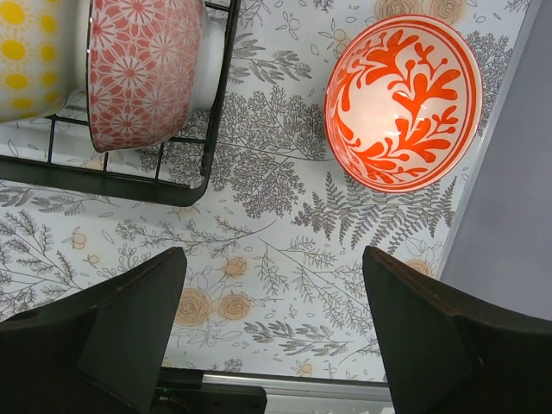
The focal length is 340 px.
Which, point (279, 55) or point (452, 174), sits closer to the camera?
point (279, 55)

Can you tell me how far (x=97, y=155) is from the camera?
256mm

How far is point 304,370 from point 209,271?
146mm

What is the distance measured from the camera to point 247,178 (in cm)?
28.0

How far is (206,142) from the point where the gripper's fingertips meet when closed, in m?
0.121

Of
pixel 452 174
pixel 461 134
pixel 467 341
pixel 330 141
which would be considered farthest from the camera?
pixel 452 174

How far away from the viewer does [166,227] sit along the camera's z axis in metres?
0.280

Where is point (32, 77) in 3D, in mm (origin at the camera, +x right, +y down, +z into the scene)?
(-111, -61, 152)

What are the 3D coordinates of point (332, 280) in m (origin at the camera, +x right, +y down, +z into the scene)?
(0.053, 0.066, 0.319)

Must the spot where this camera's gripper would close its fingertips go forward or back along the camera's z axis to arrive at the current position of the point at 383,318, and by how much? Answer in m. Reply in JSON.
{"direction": "back", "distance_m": 0.028}

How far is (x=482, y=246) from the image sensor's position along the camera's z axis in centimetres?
33.9

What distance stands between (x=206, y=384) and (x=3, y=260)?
8.11 inches

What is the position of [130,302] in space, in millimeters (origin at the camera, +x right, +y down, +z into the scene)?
(-41, 26, 94)

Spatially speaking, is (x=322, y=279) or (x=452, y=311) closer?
(x=452, y=311)

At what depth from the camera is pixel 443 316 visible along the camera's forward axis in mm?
77

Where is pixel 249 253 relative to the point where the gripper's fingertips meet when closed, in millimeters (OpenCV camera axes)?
(-22, 18, 148)

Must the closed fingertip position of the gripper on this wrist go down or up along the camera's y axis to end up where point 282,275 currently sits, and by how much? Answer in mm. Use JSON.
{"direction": "down", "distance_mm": 40}

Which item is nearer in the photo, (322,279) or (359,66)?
(359,66)

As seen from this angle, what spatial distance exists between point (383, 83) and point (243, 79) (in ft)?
0.355

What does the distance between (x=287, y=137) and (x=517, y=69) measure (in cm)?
21.4

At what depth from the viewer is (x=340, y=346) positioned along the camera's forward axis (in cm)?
34.0

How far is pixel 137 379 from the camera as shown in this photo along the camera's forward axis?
3.89 inches

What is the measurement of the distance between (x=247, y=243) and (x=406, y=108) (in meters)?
0.171

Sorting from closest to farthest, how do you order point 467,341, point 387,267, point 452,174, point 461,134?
point 467,341
point 387,267
point 461,134
point 452,174

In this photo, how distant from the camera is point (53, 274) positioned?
0.274 m

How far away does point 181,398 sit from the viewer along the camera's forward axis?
31.5cm
